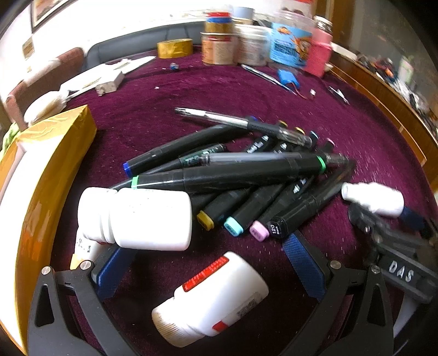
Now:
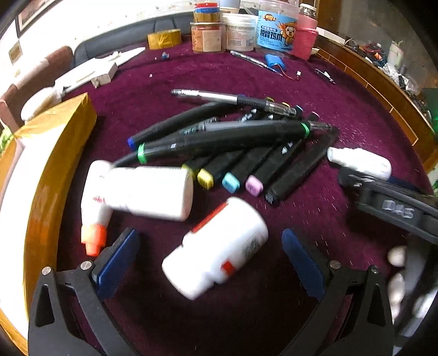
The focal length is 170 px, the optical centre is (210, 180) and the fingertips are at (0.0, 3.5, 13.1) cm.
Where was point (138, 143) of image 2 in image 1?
[134, 170]
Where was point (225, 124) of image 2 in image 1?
[232, 156]
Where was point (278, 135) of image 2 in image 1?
[291, 172]
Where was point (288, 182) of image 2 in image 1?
[297, 223]
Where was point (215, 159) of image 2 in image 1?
[218, 198]
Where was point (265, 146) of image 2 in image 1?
[275, 184]
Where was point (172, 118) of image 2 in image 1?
[174, 142]
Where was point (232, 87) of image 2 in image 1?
[242, 106]
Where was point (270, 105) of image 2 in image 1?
[284, 132]
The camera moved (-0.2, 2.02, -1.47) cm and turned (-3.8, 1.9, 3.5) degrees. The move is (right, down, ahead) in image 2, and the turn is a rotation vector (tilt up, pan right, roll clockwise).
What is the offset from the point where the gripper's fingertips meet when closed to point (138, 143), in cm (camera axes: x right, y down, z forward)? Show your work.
In image 1: (134, 170)
Lens distortion: too large to triangulate
Estimated depth ≈ 14.5 cm
Right of the camera ≈ -6.8 cm
Down from the camera ≈ -3.4 cm
From the fingertips = (right, down, depth) - fingertips = (-6.8, -3.4, 14.5) - (0.0, 3.5, 13.1) = (-6.8, -6.9, 1.4) cm
Would closing now pinch that exact spot? no
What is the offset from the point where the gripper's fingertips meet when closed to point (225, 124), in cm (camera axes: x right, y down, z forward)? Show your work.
In image 1: (232, 156)
Lens distortion: too large to triangulate
Estimated depth ≈ 13.6 cm
Right of the camera ≈ 1.3 cm
Down from the camera ≈ -4.7 cm
From the fingertips = (right, down, depth) - fingertips = (1.3, -4.7, 13.6) - (0.0, 3.5, 13.1) = (1.3, -8.2, 0.5) cm
Would closing now pinch that exact spot? no
